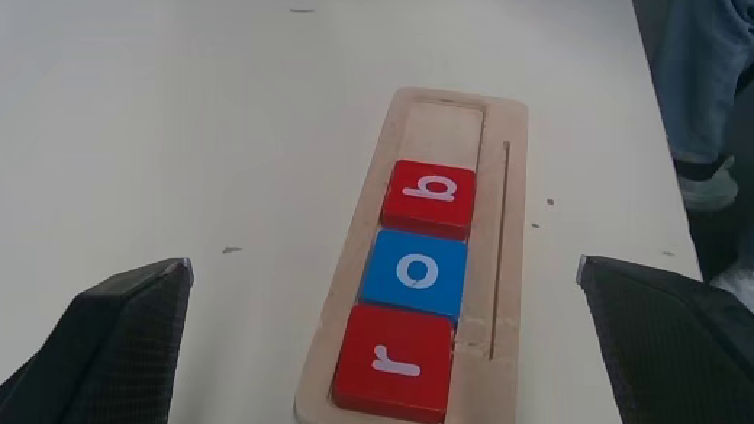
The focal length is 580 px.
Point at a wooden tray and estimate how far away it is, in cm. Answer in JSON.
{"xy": [451, 128], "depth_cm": 25.5}
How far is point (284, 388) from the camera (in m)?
0.175
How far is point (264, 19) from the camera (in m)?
0.337
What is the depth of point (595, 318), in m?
0.099
